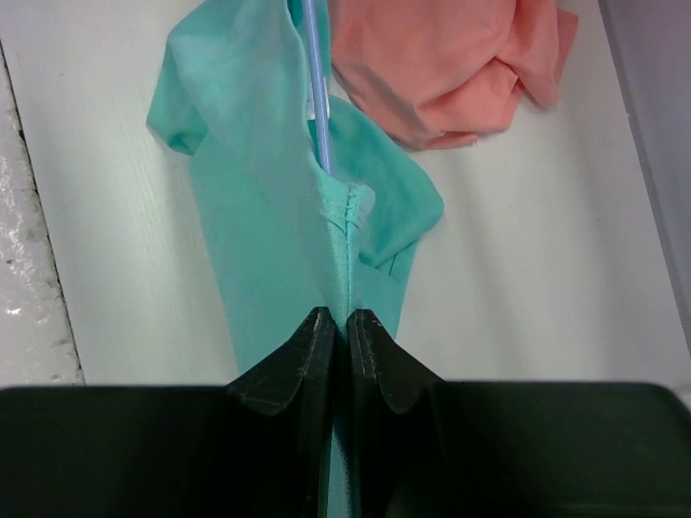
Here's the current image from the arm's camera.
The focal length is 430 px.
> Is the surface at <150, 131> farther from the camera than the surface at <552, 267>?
No.
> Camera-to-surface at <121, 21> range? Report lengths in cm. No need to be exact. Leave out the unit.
41
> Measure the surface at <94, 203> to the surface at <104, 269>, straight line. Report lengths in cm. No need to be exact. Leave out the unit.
6
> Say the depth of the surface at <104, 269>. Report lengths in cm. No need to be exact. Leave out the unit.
39
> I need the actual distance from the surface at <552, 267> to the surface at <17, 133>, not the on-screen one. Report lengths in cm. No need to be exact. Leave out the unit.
58
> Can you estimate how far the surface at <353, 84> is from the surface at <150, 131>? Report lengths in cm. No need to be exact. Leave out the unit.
21
